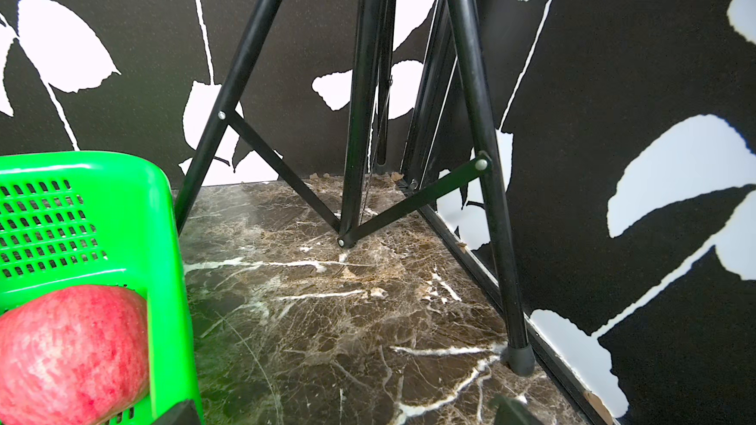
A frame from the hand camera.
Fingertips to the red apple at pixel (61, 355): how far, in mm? 144
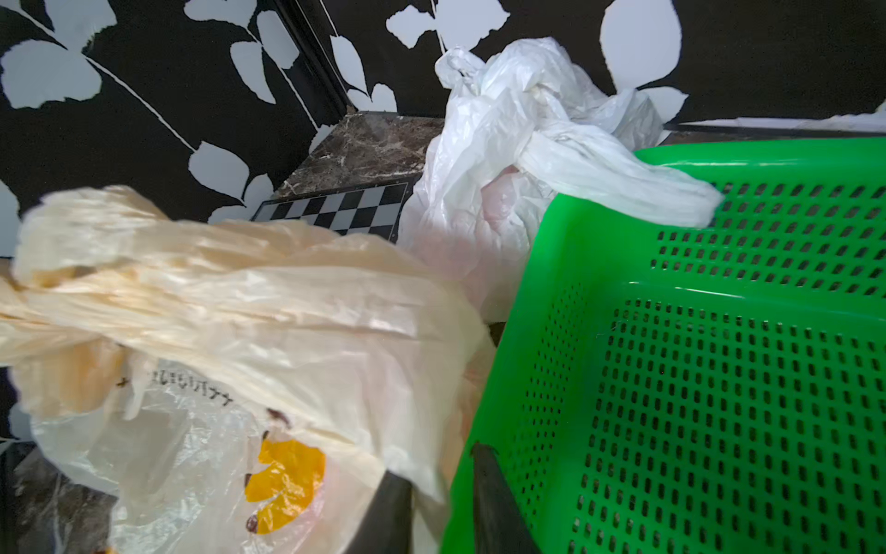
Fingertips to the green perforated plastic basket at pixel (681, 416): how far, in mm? 187
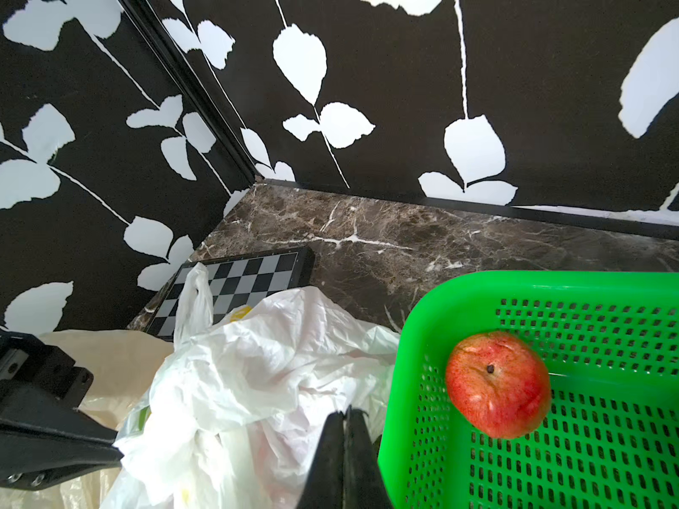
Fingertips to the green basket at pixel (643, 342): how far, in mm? 238
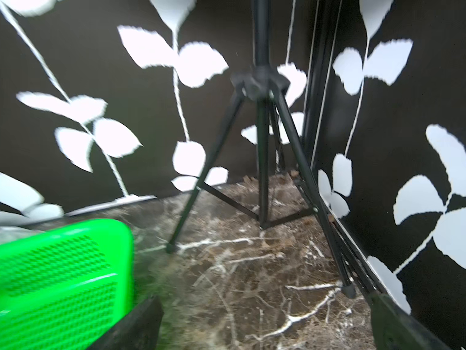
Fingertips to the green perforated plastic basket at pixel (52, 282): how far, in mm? 418
